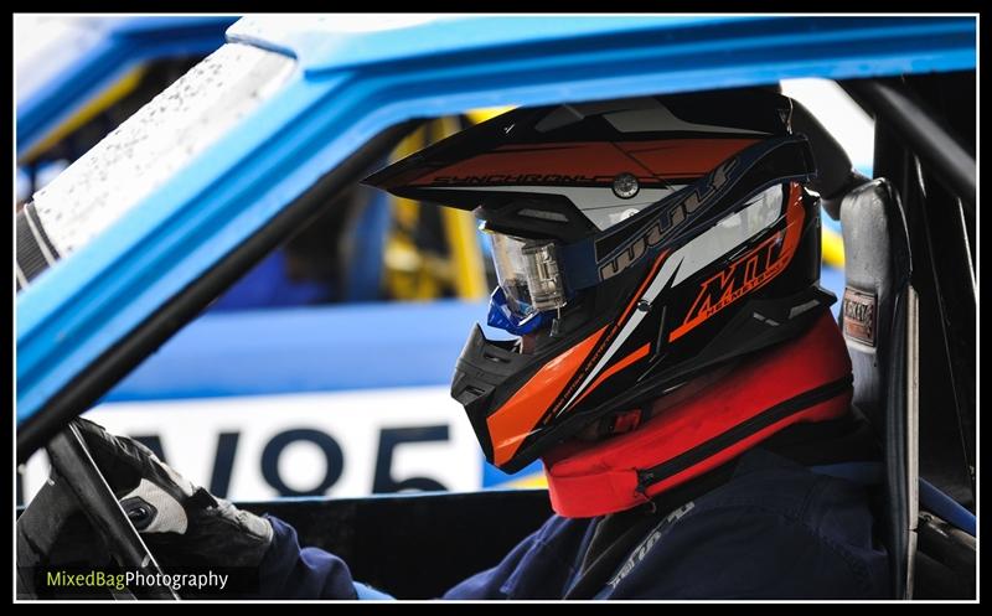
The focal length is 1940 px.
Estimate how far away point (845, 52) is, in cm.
121.0
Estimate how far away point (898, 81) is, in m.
1.236
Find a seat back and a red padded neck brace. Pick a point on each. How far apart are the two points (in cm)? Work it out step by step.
Seat back: at (884, 353), depth ≈ 157.6 cm
Red padded neck brace: at (707, 425), depth ≈ 152.1 cm
Offset in the image plane ≈ 16.0 cm
Depth offset = 157.6 − 152.1 = 5.5 cm
Straight-line distance = √(offset in the image plane² + depth offset²) = √(16.0² + 5.5²) = 16.9 cm
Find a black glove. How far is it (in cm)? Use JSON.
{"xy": [175, 507], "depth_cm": 163.8}
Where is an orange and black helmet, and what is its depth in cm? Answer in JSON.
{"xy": [624, 250], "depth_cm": 150.7}
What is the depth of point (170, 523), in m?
1.631
